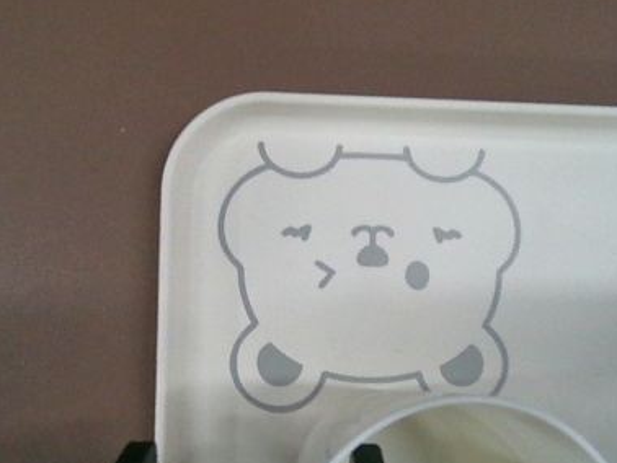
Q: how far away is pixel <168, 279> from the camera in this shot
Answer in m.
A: 0.202 m
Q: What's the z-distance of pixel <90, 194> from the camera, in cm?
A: 21.1 cm
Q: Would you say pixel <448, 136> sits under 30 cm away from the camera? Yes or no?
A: yes
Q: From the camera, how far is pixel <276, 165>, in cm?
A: 21.5 cm
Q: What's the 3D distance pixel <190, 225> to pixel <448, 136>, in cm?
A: 9.4 cm
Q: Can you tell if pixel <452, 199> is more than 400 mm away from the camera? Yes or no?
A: no
